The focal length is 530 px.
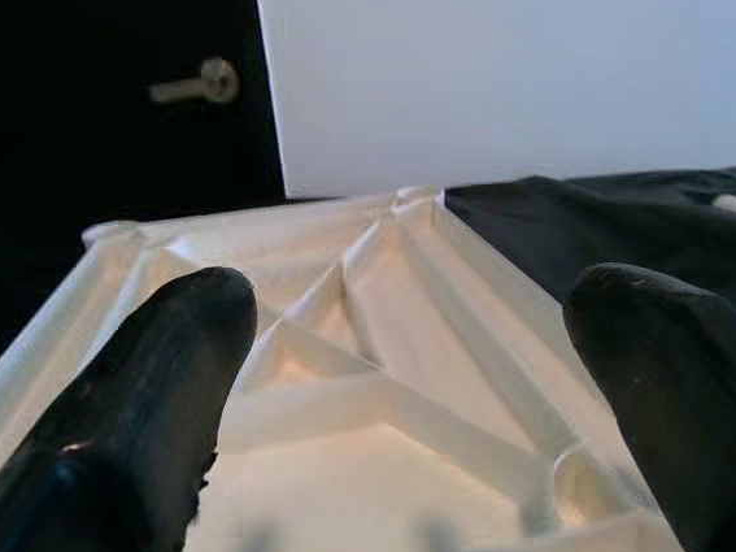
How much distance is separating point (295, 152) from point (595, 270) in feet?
1.997

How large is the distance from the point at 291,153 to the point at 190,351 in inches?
24.58

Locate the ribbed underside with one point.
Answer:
(382, 386)

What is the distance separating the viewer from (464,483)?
0.238m

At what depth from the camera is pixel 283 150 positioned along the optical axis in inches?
26.33

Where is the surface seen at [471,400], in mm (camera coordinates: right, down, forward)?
(55, 66, 273)

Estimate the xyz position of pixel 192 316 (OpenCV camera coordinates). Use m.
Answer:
(-0.025, 0.006, 0.076)

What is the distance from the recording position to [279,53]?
0.626 metres

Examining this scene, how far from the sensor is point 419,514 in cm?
22.9

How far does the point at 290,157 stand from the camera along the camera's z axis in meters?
0.672

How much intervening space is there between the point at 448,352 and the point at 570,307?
0.674ft

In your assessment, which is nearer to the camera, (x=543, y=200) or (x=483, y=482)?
(x=483, y=482)

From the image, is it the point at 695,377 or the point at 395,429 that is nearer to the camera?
the point at 695,377

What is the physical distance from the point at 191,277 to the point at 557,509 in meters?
0.190

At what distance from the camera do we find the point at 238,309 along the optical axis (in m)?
0.092

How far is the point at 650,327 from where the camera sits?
0.248 ft

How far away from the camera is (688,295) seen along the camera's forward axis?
0.238 feet

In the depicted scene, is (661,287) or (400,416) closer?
(661,287)
